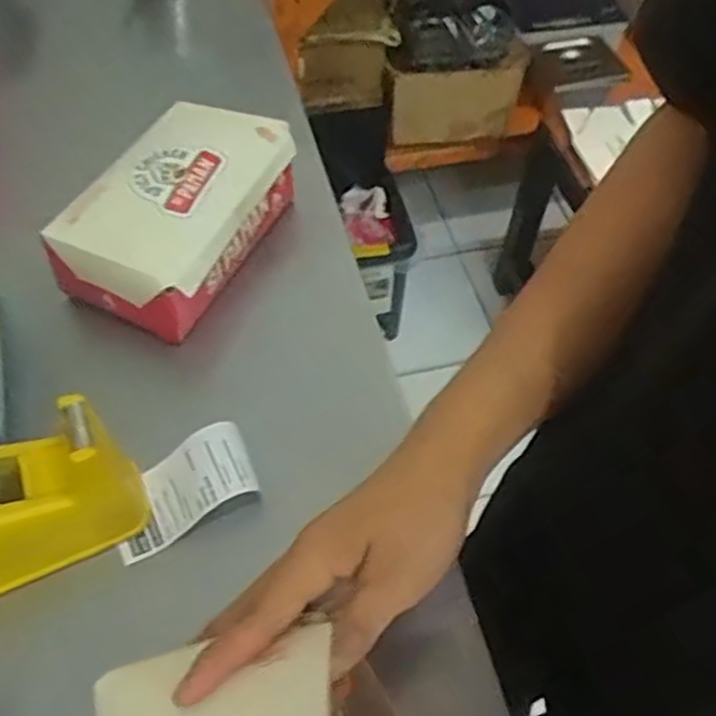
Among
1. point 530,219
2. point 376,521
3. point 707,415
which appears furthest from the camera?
point 530,219

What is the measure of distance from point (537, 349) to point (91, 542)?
28.9 centimetres

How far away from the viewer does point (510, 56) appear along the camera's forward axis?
4.701 feet

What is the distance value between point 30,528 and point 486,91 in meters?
1.322

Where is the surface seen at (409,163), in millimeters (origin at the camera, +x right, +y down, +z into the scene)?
(104, -397, 1537)

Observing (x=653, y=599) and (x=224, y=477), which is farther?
(x=653, y=599)

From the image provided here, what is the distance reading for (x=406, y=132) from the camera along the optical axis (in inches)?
58.20

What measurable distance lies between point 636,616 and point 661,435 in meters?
0.132

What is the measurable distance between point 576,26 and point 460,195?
0.459 meters

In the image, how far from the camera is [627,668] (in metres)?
0.538

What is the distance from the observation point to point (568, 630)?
21.87 inches

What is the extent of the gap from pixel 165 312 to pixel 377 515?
25.4 centimetres

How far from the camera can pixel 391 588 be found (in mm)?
342

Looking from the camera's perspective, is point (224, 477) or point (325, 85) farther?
point (325, 85)

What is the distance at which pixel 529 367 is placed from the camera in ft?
1.190

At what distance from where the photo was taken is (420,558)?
13.72 inches

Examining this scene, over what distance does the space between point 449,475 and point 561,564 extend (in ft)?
0.829

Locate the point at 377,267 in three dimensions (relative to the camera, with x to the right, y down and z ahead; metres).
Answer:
(0.037, -0.169, 1.399)

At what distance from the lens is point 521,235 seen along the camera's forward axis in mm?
1566

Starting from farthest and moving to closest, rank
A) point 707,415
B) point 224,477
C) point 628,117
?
point 628,117 > point 707,415 > point 224,477

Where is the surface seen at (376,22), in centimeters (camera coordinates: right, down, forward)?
(3.4, -60.7, 135.8)

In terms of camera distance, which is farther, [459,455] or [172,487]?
[172,487]

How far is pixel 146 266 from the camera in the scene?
514 mm
